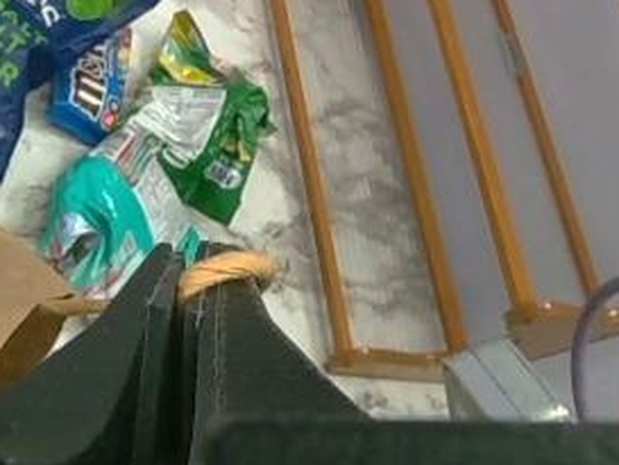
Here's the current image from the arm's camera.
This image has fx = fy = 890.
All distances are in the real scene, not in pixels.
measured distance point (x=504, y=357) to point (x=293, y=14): 62.3 centimetres
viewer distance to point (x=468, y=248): 86.4 centimetres
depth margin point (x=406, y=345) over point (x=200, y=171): 17.1 centimetres
